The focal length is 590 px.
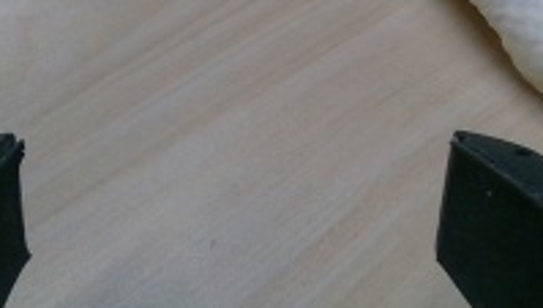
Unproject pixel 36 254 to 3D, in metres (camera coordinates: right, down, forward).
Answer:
(-0.056, 0.024, 0.136)

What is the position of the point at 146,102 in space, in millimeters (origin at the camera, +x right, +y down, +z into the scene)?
(-37, -15, 171)

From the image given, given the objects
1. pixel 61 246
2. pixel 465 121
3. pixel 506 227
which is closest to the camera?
pixel 506 227

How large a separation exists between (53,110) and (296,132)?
0.233 feet

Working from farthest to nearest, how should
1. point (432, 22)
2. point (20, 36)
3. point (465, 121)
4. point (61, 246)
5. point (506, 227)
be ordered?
1. point (432, 22)
2. point (465, 121)
3. point (20, 36)
4. point (61, 246)
5. point (506, 227)

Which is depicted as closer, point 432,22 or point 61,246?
point 61,246

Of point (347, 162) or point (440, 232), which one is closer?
point (440, 232)

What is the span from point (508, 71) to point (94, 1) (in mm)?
144

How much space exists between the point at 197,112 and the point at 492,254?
0.328 feet

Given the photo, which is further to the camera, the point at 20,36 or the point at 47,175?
the point at 20,36

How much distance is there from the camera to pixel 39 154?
152mm

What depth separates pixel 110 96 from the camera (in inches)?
6.62

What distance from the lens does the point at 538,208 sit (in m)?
0.08

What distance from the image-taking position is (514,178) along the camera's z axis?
88mm

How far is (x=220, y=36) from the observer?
0.19 metres

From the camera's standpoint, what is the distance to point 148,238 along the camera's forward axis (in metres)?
0.15

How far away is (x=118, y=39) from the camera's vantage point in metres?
0.18

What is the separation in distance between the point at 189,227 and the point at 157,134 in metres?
0.03

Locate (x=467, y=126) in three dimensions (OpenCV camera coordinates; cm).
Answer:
(6.0, -0.9, 19.8)

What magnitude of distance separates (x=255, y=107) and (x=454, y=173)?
88 mm

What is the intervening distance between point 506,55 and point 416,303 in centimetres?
10.9

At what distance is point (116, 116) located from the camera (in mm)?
165

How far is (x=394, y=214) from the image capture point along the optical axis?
6.74 inches
